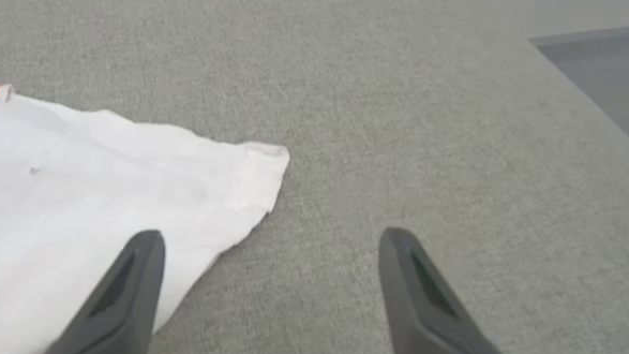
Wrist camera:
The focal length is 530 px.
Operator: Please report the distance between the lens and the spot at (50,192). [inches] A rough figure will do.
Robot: 6 inches
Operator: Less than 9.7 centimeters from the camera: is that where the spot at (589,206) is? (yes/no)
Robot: no
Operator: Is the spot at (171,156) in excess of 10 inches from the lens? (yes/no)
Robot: no
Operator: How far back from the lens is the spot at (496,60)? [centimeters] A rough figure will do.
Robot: 28 centimeters
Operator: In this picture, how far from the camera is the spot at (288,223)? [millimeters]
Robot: 193 millimeters
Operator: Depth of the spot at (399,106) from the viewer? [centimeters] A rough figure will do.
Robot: 24 centimeters
